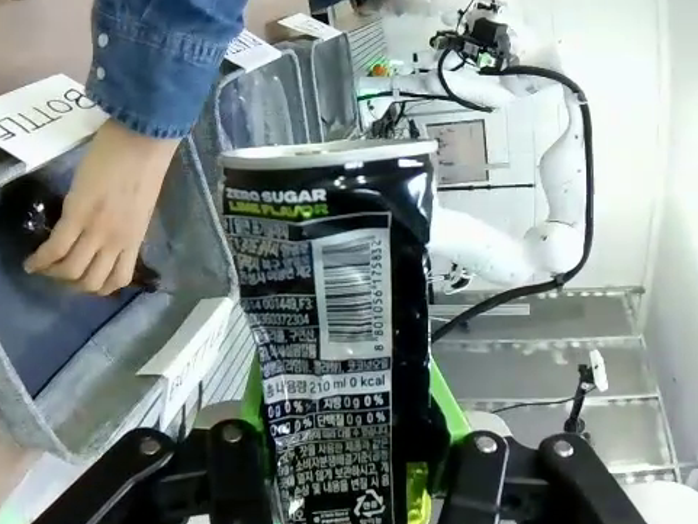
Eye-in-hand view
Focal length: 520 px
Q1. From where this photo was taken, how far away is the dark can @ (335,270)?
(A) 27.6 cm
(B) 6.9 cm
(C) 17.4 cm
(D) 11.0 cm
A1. (D) 11.0 cm

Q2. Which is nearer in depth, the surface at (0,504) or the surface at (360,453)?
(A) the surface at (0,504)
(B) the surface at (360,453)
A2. (B) the surface at (360,453)

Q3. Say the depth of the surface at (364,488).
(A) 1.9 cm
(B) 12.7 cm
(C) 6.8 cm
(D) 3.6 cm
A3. (B) 12.7 cm

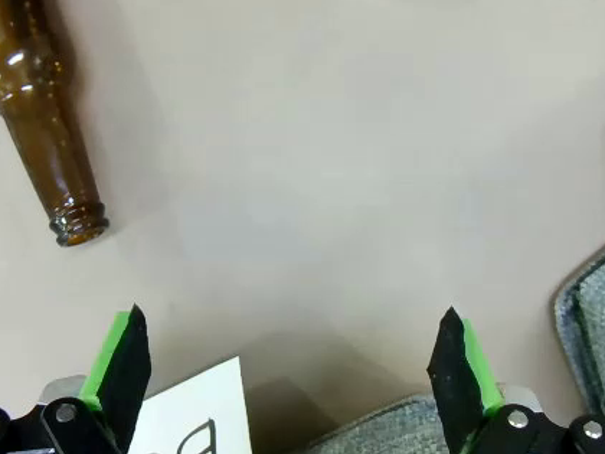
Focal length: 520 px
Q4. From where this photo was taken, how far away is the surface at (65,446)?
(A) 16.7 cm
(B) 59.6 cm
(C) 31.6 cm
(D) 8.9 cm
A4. (D) 8.9 cm

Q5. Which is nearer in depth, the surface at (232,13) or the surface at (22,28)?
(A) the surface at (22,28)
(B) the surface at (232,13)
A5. (A) the surface at (22,28)

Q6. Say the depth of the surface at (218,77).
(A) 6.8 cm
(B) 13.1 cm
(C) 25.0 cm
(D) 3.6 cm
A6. (C) 25.0 cm

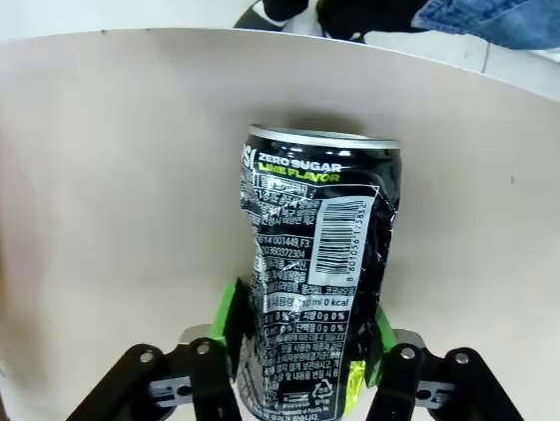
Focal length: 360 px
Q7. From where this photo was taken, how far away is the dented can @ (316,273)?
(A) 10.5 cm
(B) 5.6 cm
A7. (A) 10.5 cm

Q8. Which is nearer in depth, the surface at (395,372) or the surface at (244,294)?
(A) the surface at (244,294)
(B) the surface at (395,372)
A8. (B) the surface at (395,372)

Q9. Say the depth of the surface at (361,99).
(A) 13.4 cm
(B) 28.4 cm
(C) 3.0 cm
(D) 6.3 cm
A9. (A) 13.4 cm

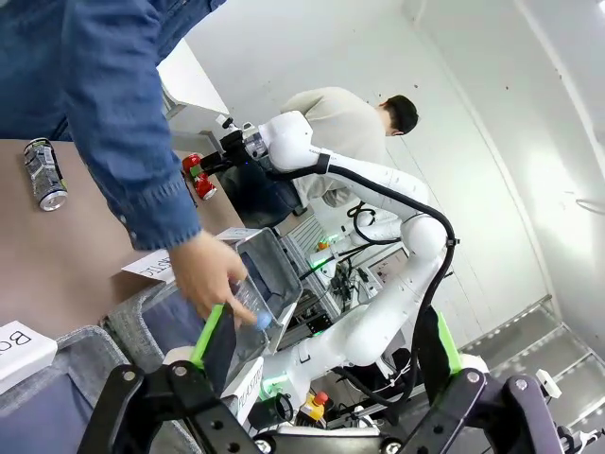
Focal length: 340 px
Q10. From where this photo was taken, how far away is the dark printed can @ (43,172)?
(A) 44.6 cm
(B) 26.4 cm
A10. (A) 44.6 cm

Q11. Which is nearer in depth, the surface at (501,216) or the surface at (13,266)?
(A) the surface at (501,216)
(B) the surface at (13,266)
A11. (B) the surface at (13,266)

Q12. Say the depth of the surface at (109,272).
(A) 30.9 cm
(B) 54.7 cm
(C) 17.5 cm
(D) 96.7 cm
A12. (B) 54.7 cm

